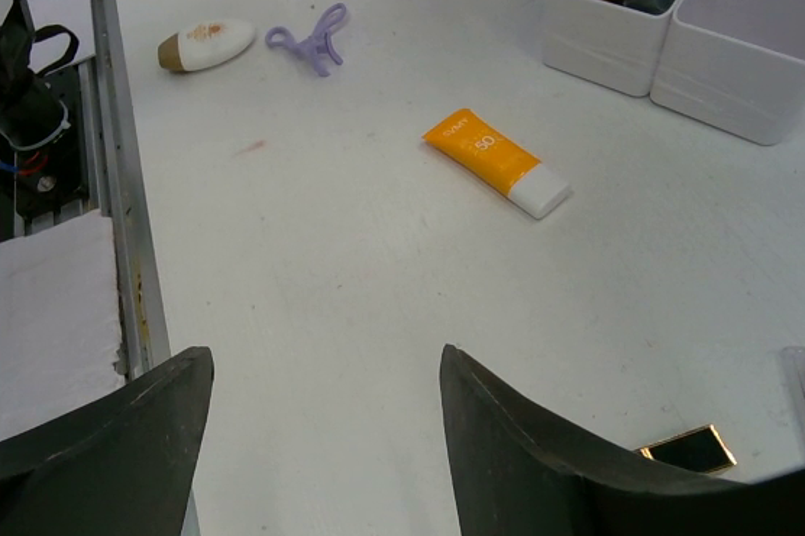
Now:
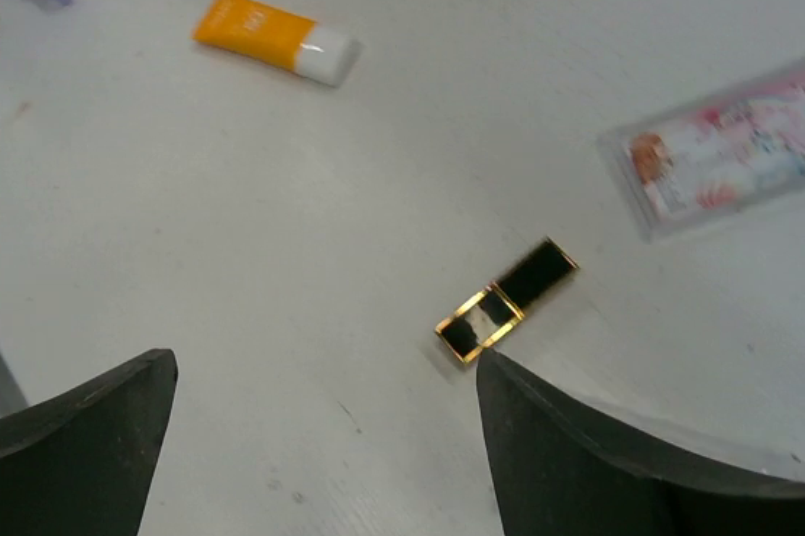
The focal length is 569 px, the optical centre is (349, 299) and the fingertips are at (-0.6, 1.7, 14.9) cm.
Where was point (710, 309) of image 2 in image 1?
out of view
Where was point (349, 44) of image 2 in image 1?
[564, 189]
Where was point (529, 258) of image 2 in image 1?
[685, 438]
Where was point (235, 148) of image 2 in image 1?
[430, 240]
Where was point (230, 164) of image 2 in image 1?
[422, 252]
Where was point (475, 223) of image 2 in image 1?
[638, 386]
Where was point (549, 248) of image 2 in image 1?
[708, 436]
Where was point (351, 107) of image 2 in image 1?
[547, 242]
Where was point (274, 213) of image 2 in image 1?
[449, 309]
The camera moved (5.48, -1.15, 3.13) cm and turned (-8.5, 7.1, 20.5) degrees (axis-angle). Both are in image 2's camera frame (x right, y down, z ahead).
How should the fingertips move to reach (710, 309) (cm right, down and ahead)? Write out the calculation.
In image 1: out of view, so can't triangulate
Estimated depth: about 27.4 cm
Right of the camera: about 17.6 cm
Down from the camera: about 0.5 cm
Offset = (right, down, depth) - fingertips = (17.6, 0.5, 27.4) - (-0.6, 1.7, 14.9) = (18.2, -1.2, 12.5) cm
Between the fingers? no
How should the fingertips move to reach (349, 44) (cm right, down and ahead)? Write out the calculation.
In image 1: (564, 189)
Lens distortion: small
Without the rotation = (564, 189) rotated by (8.5, -7.1, -20.5) degrees = (429, 47)
Shift in x = 429 - 349 = 80 px
Pixels from centre = 429 - 349 = 80 px
Depth = (focal length * move right - pixels from centre * move ahead) / shift = (569 * 5.48 - 80 * 3.13) / 80 = (3118.12 - 250.4) / 80 = 2867.72 / 80 = 35.8 cm
Right of the camera = (x - centre x) * depth / focal length = (349 - 349) * 35.8 / 569 = 0.0 cm
Down from the camera = (y - centre y) * depth / focal length = (44 - 299) * 35.8 / 569 = -16.0 cm
Offset = (right, down, depth) - fingertips = (0.0, -16.0, 35.8) - (-0.6, 1.7, 14.9) = (0.6, -17.7, 20.9) cm
Between the fingers? no
